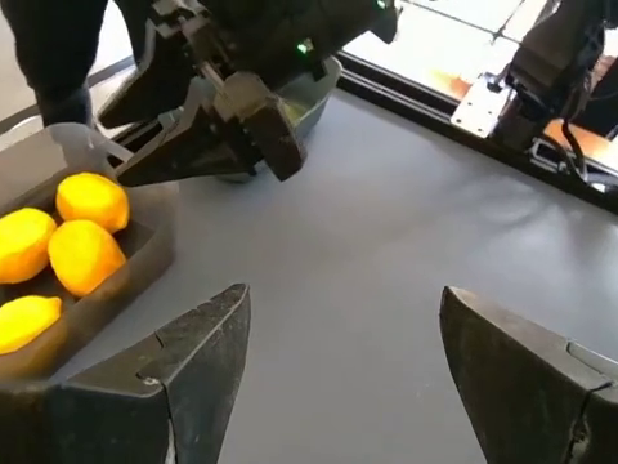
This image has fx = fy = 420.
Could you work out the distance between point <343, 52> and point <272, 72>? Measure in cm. 42.7 cm
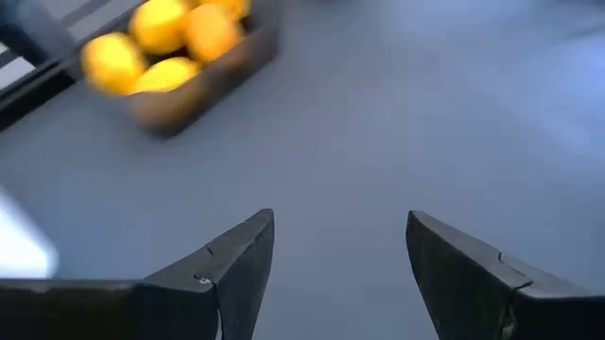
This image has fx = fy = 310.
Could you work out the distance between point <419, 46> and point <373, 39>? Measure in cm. 5.3 cm
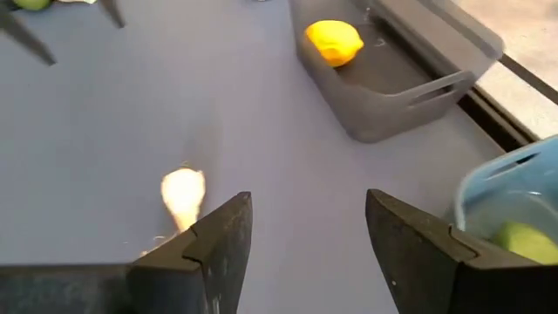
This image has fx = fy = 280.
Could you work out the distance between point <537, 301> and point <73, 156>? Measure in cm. 38.1 cm
